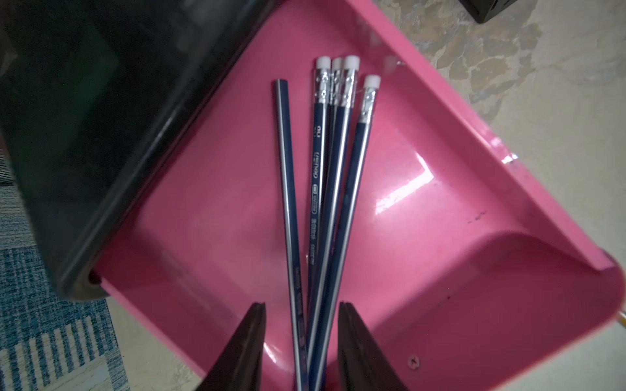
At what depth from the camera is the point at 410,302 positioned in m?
0.125

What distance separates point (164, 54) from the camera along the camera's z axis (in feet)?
0.233

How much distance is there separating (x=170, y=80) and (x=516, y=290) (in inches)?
6.29

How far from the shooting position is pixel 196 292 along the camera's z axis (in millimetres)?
135

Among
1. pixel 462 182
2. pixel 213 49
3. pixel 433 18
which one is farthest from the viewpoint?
pixel 433 18

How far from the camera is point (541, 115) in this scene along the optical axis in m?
0.175

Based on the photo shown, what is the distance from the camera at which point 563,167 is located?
0.557 ft

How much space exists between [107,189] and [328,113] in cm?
9.6

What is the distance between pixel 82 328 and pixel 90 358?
48 mm

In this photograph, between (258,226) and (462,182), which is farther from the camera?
(258,226)

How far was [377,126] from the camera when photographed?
10.7 cm

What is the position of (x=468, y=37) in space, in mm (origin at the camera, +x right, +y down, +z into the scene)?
(145, -128, 194)

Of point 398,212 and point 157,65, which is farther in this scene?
point 398,212

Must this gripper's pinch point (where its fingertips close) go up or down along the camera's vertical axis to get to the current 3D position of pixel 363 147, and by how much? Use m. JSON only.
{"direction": "up", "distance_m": 0.069}

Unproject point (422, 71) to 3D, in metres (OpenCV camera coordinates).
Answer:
(0.040, -0.038, 0.073)

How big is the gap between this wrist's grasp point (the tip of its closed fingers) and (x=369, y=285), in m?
0.048

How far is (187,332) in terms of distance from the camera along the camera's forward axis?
119mm

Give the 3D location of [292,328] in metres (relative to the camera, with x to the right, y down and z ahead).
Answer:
(-0.007, 0.072, 0.122)

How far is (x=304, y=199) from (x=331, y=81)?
0.057 metres

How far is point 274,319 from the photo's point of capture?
0.138 metres

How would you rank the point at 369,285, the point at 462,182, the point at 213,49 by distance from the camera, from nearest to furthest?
1. the point at 213,49
2. the point at 462,182
3. the point at 369,285

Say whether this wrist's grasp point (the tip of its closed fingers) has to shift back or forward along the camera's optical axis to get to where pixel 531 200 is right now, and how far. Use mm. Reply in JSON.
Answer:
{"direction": "back", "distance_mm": 18}

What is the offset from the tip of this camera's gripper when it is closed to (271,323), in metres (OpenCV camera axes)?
(-0.021, 0.028, 0.044)

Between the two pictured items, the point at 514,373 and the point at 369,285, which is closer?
the point at 514,373

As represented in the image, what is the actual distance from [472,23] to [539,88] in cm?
7.5

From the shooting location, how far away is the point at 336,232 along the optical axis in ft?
0.365

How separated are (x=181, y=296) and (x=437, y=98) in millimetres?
157
